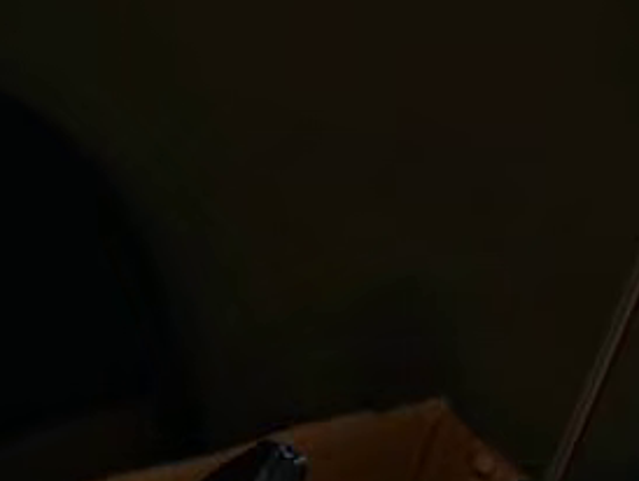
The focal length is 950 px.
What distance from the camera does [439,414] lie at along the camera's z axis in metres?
0.564

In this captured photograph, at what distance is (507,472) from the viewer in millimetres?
556

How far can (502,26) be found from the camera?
0.569m

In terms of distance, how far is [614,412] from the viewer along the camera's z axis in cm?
66.9

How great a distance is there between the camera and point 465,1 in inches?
22.29

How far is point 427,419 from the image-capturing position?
1.834 feet

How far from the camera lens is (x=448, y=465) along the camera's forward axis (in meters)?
0.561

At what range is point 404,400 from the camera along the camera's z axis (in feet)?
2.259
